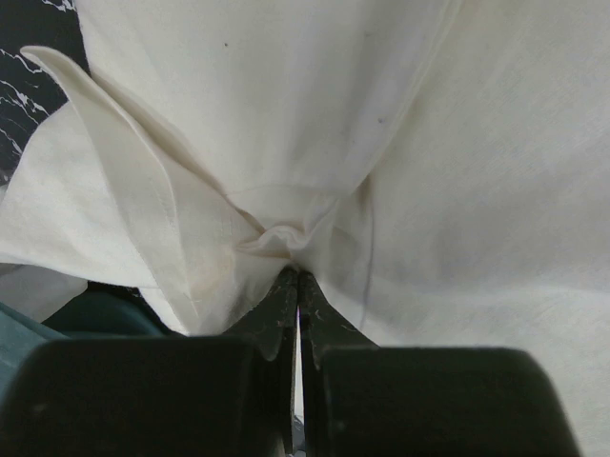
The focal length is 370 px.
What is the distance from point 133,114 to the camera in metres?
0.152

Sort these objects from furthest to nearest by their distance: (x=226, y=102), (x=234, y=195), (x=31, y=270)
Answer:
(x=31, y=270)
(x=234, y=195)
(x=226, y=102)

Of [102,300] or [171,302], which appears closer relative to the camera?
[171,302]

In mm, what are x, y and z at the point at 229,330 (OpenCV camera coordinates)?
(-18, 23, 86)

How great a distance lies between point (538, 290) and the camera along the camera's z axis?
10.1 centimetres

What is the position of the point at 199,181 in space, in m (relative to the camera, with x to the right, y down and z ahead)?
(-0.044, -0.021, 0.153)

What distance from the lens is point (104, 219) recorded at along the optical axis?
0.174 metres

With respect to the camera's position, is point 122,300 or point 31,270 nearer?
point 31,270

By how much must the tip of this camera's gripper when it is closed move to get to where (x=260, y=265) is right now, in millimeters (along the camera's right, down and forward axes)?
(-17, -6, 5)

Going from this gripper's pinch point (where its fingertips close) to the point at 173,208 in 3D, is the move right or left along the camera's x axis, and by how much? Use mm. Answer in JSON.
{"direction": "left", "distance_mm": 55}

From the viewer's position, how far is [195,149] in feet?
0.480

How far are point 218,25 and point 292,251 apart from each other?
0.260ft

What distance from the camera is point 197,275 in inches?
6.73

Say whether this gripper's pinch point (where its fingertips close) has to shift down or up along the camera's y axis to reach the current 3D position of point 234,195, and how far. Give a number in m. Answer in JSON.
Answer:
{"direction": "up", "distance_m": 0.034}

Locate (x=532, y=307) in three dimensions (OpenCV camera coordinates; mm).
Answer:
(65, 22, 105)

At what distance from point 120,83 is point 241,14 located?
0.073 meters

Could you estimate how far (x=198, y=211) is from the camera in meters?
0.156

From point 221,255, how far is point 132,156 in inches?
2.26

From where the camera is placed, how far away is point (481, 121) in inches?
3.33

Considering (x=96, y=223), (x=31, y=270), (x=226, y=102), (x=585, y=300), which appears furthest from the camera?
(x=31, y=270)

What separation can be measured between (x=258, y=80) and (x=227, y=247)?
73 mm

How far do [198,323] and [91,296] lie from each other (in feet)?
0.764

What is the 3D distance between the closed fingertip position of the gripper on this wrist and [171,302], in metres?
0.073

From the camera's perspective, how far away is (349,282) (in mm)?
140

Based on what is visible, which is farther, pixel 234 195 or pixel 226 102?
pixel 234 195

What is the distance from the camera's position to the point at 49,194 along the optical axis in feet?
0.572

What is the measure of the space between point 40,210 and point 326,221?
0.145 meters
